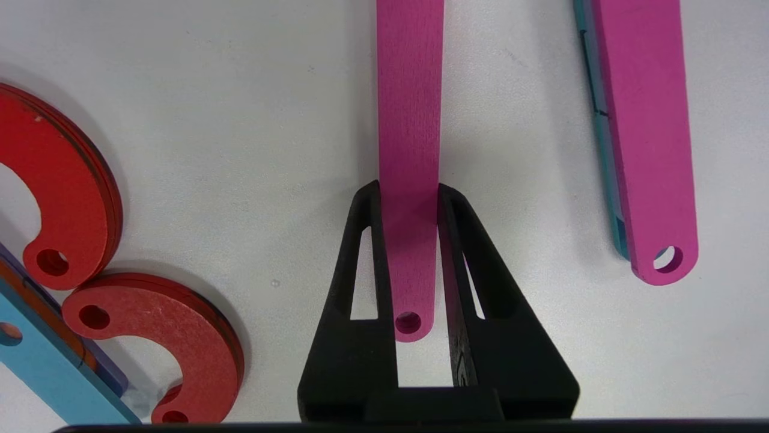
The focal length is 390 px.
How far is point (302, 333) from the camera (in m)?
0.142
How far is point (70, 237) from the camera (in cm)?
12.0
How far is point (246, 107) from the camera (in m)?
0.115
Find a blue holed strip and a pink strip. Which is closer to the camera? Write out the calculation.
Blue holed strip: pixel (617, 226), depth ≈ 12.6 cm
Pink strip: pixel (410, 18), depth ≈ 9.7 cm
Comparison: 9.7 < 12.6
Closer: pink strip
